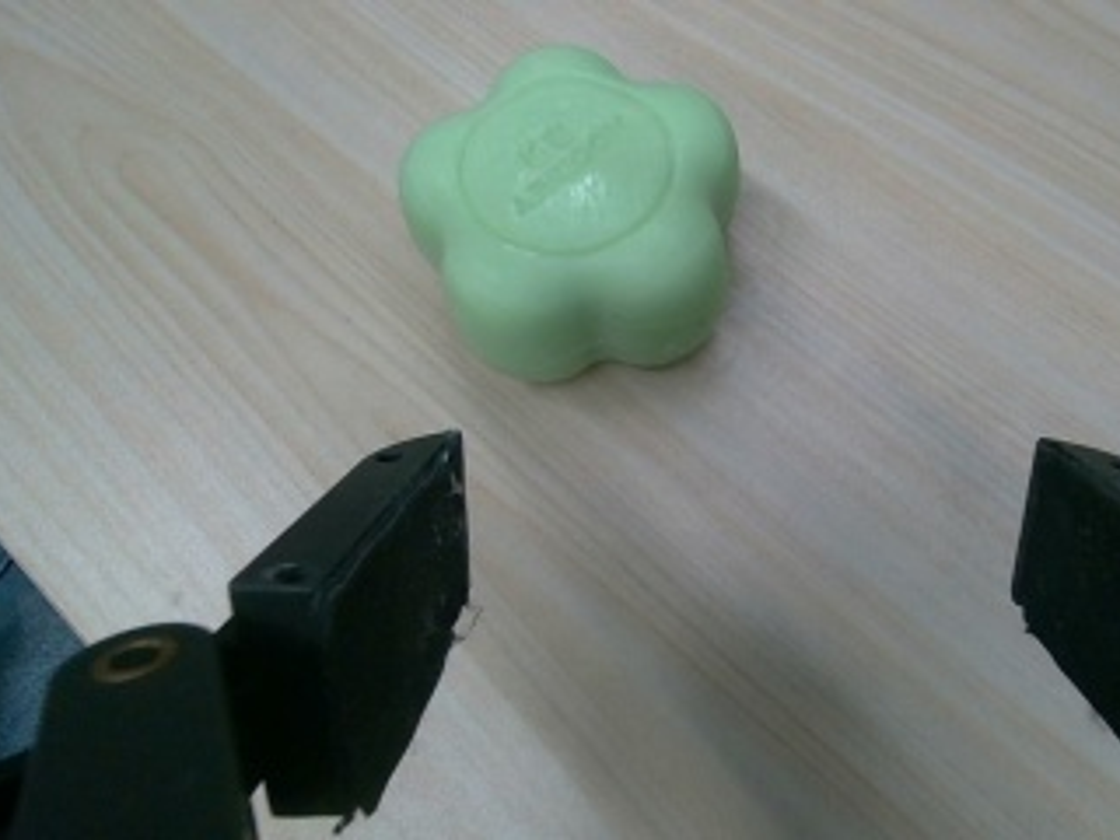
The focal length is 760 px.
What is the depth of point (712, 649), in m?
0.142
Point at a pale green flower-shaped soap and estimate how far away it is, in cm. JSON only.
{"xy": [568, 187], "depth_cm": 13.5}
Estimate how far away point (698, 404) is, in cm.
15.9
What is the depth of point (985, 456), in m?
0.154
